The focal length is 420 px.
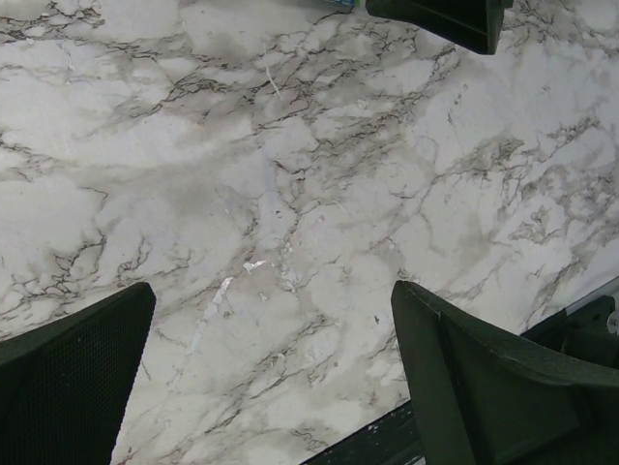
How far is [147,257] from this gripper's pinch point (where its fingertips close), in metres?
0.155

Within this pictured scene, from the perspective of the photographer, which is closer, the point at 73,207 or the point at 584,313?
the point at 73,207

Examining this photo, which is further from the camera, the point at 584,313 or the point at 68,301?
the point at 584,313

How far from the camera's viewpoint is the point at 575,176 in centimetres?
50.1

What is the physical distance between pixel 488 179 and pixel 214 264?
0.955 ft

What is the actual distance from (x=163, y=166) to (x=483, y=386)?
0.791ft

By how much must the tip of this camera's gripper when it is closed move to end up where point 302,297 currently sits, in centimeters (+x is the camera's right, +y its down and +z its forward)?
(0.7, 3.2, 18.5)

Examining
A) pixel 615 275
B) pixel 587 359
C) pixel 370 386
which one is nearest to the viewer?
pixel 370 386

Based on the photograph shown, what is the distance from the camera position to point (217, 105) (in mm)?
286

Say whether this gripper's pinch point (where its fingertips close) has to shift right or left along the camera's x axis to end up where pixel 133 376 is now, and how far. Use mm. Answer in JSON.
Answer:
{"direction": "left", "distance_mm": 42}

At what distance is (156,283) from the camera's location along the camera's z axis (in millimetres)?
276

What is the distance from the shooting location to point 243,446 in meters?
0.319

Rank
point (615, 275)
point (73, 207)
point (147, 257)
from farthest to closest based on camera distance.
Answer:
point (615, 275)
point (147, 257)
point (73, 207)

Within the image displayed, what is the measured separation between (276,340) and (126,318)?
21.3 centimetres

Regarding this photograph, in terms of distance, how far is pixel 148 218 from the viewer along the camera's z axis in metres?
0.270

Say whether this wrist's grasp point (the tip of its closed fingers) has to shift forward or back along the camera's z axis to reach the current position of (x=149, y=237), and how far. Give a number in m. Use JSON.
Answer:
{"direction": "forward", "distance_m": 0.123}

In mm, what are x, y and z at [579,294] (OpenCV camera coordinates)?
(335, 76, 529)

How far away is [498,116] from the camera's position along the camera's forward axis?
0.426 meters

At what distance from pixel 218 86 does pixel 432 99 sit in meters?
0.199

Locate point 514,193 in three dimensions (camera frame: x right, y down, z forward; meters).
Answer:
(0.215, -0.041, 0.449)

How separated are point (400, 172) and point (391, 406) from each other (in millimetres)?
215

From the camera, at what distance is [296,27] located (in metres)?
0.310

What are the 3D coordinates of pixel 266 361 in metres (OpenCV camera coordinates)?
(-0.034, 0.100, 0.322)

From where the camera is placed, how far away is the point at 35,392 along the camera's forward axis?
7.8cm

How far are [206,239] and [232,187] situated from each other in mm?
41

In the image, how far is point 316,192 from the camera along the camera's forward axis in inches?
13.04

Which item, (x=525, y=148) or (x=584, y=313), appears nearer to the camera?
(x=525, y=148)
